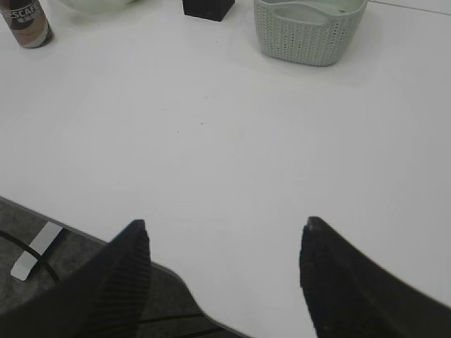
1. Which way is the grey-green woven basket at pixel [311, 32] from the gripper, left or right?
For the grey-green woven basket at pixel [311, 32], it's right.
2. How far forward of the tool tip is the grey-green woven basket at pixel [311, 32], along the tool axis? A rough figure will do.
About 0.39m along the axis.
